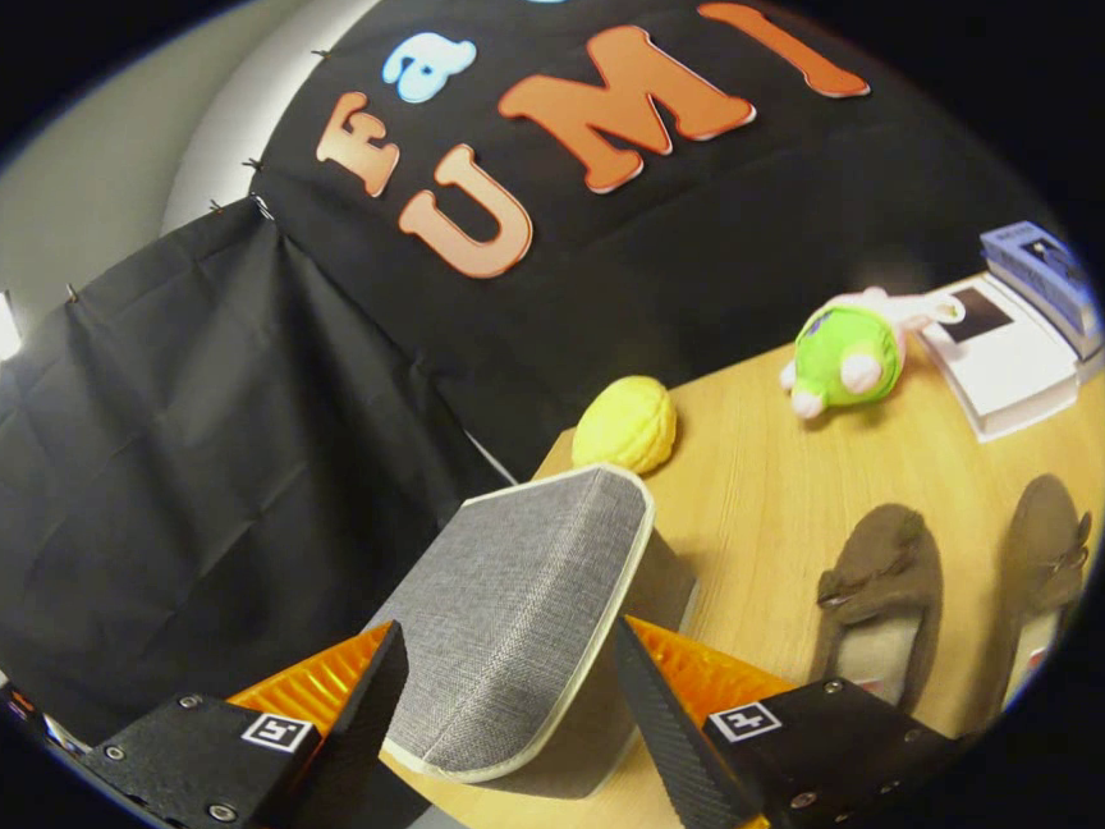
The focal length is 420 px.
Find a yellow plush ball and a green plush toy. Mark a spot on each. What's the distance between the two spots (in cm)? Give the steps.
Yellow plush ball: pixel (628, 421), depth ≈ 52.8 cm
Green plush toy: pixel (844, 370), depth ≈ 28.8 cm
Offset in the image plane ≈ 16.1 cm
Depth offset = 52.8 - 28.8 = 24.0 cm
Total distance = √(offset in the image plane² + depth offset²) = √(16.1² + 24.0²) = 28.9 cm
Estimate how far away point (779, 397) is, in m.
0.478
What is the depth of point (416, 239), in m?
0.867
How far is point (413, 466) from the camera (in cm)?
106.2
